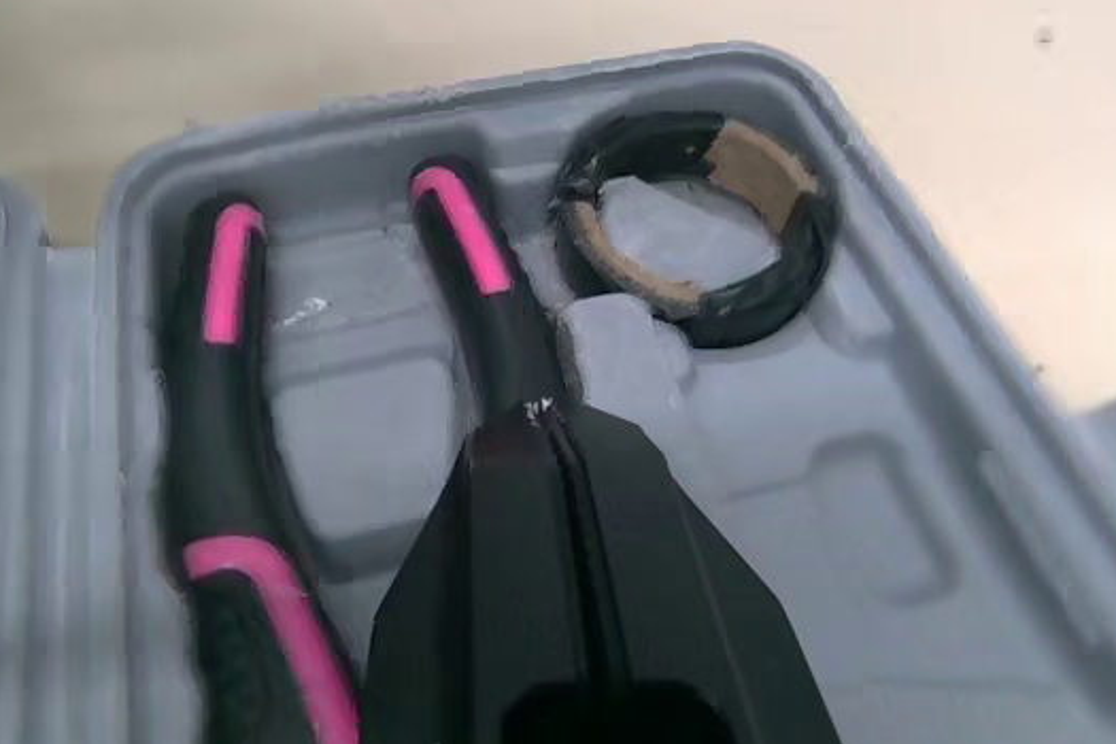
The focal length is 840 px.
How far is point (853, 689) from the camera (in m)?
0.10
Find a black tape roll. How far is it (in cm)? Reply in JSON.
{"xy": [713, 147], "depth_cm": 14.3}
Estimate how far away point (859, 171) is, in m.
0.14
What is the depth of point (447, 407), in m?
0.12
